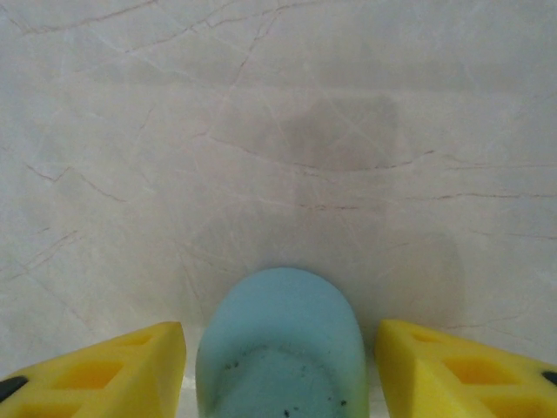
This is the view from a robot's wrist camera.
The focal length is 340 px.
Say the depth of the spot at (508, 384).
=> 2.4 in, roughly.
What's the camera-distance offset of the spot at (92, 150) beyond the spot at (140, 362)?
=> Close to 1.1 in.
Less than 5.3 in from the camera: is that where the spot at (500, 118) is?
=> Yes.
